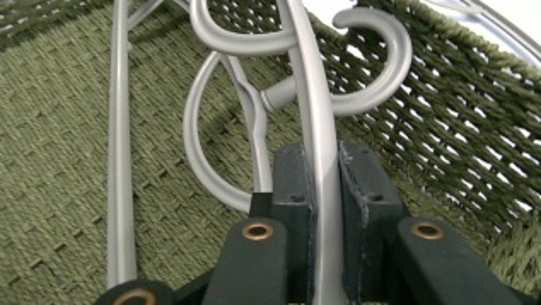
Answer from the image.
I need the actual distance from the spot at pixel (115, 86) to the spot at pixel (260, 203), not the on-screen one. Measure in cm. 23.0 cm
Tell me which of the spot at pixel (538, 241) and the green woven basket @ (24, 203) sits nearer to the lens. the spot at pixel (538, 241)
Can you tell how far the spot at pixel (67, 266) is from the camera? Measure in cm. 21.7 cm
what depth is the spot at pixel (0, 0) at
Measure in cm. 28.5 cm
